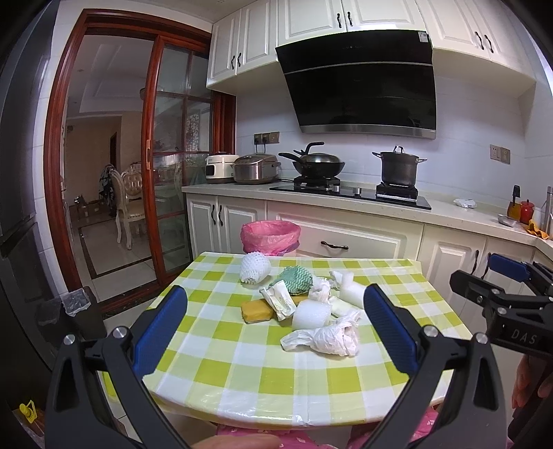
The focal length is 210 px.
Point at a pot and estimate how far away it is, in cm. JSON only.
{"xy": [398, 165], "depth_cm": 84.8}
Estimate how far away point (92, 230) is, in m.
2.977
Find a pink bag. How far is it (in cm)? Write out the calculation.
Location: (271, 237)
Opposite edges: (240, 238), (298, 238)
Apparent size = 298 - 240 = 58 px
Real size ~ 23.3 cm
Depth = focal length * real size / apparent size = 210 * 23.3 / 58 = 84.4 cm
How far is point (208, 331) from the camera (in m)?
0.401
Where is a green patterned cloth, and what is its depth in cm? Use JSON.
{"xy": [223, 370], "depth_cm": 30.7}
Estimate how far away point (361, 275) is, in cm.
63.1
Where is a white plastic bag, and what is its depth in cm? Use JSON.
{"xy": [338, 338], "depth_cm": 32.4}
